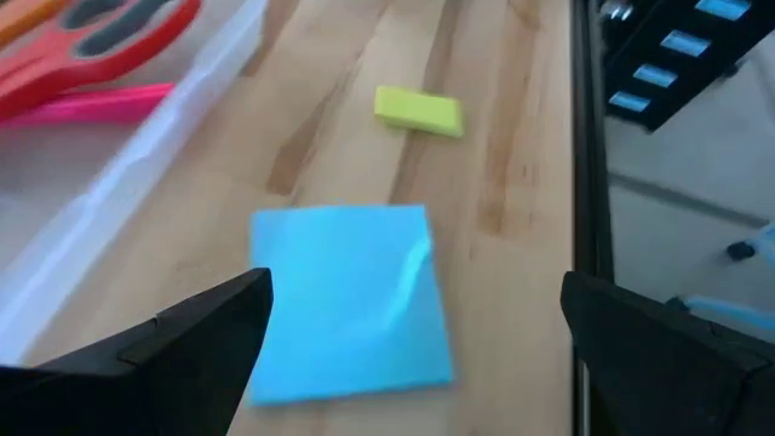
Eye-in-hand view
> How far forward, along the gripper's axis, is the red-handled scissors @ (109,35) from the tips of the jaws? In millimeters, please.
93 mm
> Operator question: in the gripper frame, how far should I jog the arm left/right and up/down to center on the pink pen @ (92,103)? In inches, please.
Left by 5 in / up by 2 in
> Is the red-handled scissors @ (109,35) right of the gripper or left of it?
Left
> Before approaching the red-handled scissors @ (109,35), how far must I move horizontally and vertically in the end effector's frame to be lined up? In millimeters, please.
Left by 135 mm / up by 74 mm
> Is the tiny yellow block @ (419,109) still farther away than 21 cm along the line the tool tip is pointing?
No
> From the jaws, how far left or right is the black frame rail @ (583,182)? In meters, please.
Right by 0.10 m
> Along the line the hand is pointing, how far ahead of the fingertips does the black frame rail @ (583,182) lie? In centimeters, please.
12 cm
